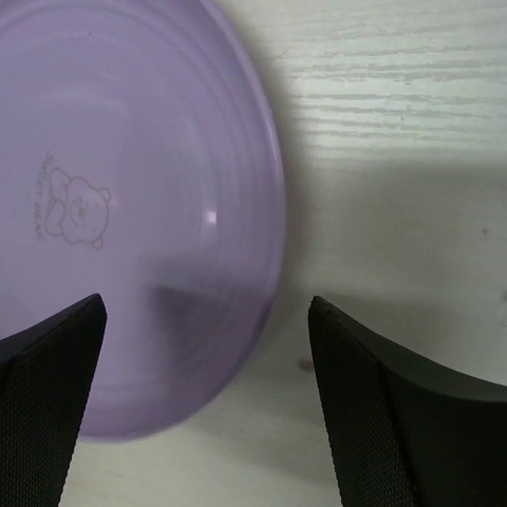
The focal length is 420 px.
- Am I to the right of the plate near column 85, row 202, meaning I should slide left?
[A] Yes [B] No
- A
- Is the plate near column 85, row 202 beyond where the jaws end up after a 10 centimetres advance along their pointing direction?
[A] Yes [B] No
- B
